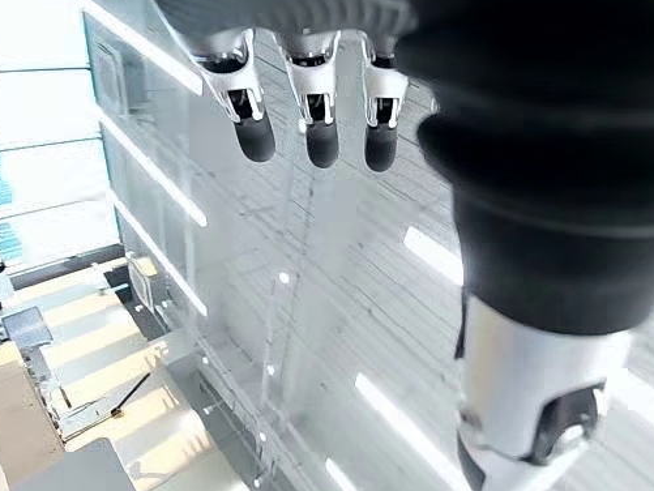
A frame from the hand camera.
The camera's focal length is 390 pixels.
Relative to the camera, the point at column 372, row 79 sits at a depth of 5.8 in.
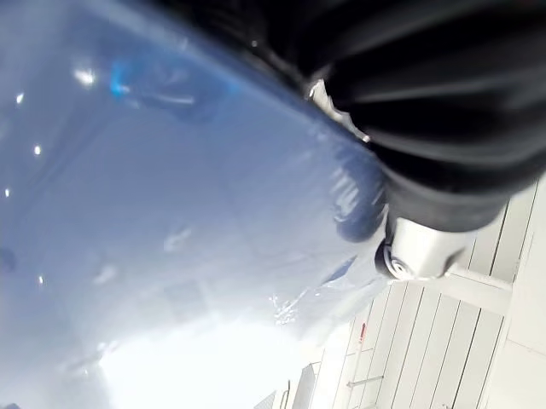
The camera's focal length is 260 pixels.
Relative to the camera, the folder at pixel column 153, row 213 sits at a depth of 2.6 in.
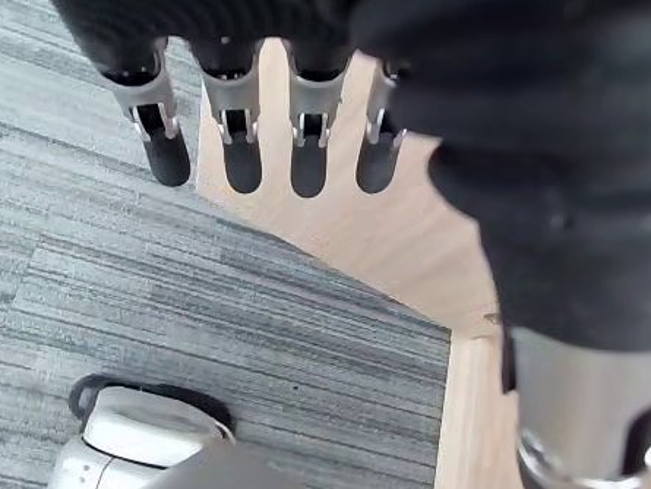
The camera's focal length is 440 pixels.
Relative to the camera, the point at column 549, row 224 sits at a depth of 2.0 in.
